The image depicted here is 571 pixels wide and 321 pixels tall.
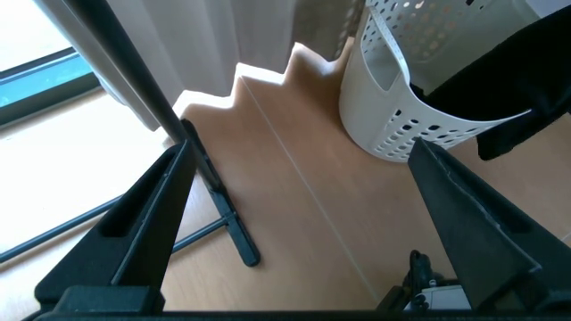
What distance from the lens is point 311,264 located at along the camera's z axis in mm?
694

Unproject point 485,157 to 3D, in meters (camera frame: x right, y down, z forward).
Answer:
(0.442, -0.008, 0.631)

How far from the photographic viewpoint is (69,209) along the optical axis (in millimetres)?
698

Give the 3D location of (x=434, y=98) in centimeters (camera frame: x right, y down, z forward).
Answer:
(32.9, -13.7, 63.3)

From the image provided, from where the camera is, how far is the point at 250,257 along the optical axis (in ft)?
2.176

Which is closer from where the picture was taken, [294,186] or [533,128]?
[533,128]

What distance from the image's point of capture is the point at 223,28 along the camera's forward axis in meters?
0.635

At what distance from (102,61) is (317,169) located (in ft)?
1.733

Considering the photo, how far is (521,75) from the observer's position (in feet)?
1.641

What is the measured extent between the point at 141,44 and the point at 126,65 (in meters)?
0.374

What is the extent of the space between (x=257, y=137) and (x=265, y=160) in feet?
0.227

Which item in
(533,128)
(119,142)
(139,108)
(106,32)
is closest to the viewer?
(106,32)

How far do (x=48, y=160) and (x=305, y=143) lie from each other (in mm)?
664

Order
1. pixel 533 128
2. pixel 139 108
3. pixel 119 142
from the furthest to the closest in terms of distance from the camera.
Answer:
pixel 119 142
pixel 139 108
pixel 533 128

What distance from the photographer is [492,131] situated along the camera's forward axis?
1.839 ft

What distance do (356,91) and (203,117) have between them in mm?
424

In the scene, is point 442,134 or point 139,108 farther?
point 139,108

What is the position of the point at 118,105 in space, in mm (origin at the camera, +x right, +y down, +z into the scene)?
(-452, -152, 794)

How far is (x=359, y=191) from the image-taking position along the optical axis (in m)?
0.764

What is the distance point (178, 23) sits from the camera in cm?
54.7

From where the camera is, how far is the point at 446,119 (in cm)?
48.3

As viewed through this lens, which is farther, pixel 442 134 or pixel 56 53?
pixel 56 53

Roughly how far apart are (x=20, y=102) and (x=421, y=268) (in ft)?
3.160
